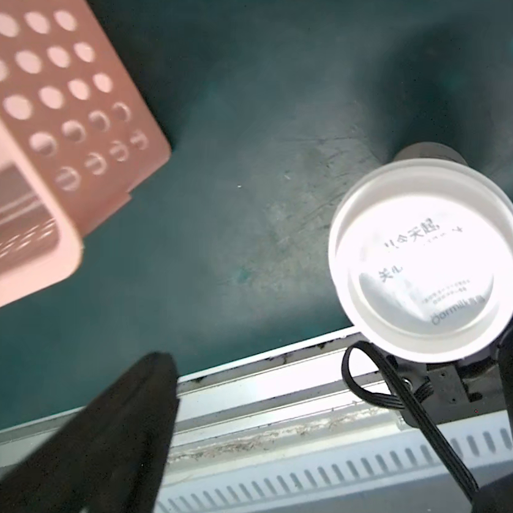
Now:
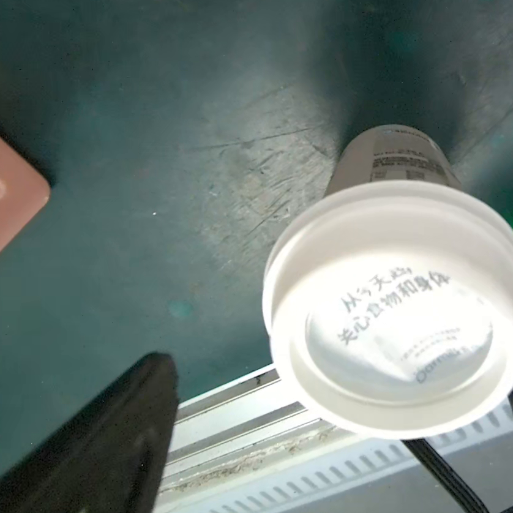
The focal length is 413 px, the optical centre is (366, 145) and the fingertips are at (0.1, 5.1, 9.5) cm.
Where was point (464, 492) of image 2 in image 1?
[458, 466]
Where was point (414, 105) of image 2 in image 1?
[453, 131]
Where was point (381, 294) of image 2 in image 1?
[414, 244]
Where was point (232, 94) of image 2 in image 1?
[318, 101]
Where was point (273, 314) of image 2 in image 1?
[338, 242]
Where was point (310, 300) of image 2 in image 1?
[365, 232]
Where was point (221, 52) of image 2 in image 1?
[316, 70]
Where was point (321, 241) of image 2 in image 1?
[381, 187]
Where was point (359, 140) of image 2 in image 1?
[407, 150]
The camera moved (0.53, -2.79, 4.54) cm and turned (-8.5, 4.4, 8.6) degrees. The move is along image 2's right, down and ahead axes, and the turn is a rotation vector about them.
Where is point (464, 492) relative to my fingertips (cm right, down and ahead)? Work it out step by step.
Same point in image 1: (458, 466)
Lens distortion: small
Corrected for the turn = (458, 466) rotated by (8.5, -4.4, -8.6) degrees = (456, 361)
Shift in y = 361 − 492 = -131 px
Pixels from centre = 361 − 145 = 216 px
Depth = (focal length × move down − pixels from centre × move ahead) ÷ shift = (413 × (-2.79) − 216 × 4.54) ÷ (-131) = (-1152.27 − 980.64) ÷ (-131) = -2132.91 ÷ (-131) = 16.3 cm
Right of the camera ≈ 3.8 cm
Down from the camera ≈ 12.8 cm
Offset = (right, down, depth) − fingertips = (3.8, 12.8, 16.3) − (0.1, 5.1, 9.5) = (3.7, 7.7, 6.8) cm
Between the fingers? no
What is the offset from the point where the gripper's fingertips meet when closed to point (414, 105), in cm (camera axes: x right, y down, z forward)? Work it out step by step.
Same point in image 1: (453, 131)
Lens distortion: small
Corrected for the turn = (453, 131) rotated by (8.5, -4.4, -8.6) degrees = (414, 59)
Shift in y = 59 − 105 = -46 px
Pixels from centre = 59 − 145 = -86 px
Depth = (focal length × move down − pixels from centre × move ahead) ÷ shift = (413 × (-2.79) − (-86) × 4.54) ÷ (-46) = (-1152.27 − (-390.44)) ÷ (-46) = -761.83 ÷ (-46) = 16.6 cm
Right of the camera = (x − centre x) × depth ÷ focal length = (414 − 366) × 16.6 ÷ 413 = 1.9 cm
Down from the camera = (y − centre y) × depth ÷ focal length = (105 − 145) × 16.6 ÷ 413 = -1.6 cm
Offset = (right, down, depth) − fingertips = (1.9, -1.6, 16.6) − (0.1, 5.1, 9.5) = (1.8, -6.7, 7.1) cm
Between the fingers? no
